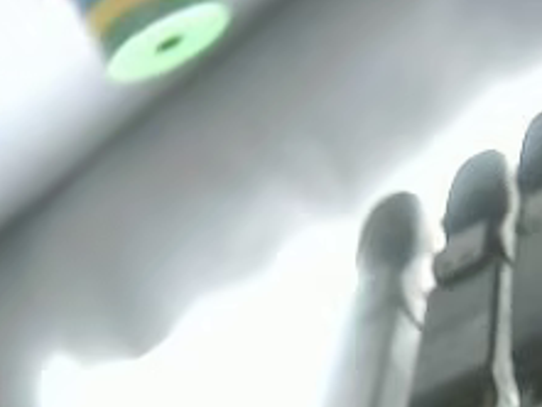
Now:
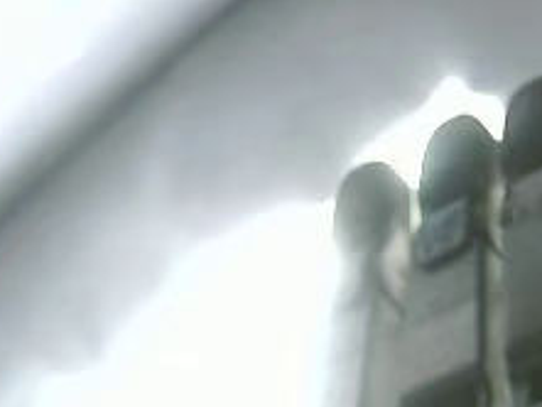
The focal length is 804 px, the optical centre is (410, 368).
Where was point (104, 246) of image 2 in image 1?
[371, 63]
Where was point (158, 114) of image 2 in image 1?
out of view
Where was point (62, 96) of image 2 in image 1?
out of view
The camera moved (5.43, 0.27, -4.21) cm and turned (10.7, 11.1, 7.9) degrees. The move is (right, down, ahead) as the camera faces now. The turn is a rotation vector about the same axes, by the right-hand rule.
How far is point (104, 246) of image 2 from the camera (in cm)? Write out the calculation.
Same point in image 1: (371, 63)
Lens distortion: small
Without the rotation = (371, 63) rotated by (-10.7, -11.1, -7.9) degrees = (186, 237)
Parallax in x = 186 − 104 = 82 px
Pixels from centre = 186 − 410 = -224 px
Depth = (focal length × move right − pixels from centre × move ahead) ÷ parallax = (804 × 5.43 − (-224) × (-4.21)) ÷ 82 = (4365.72 − 943.04) ÷ 82 = 3422.68 ÷ 82 = 41.7 cm
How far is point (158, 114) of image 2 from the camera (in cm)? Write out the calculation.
Same point in image 1: out of view, so can't triangulate
Estimated depth ≈ 40.6 cm
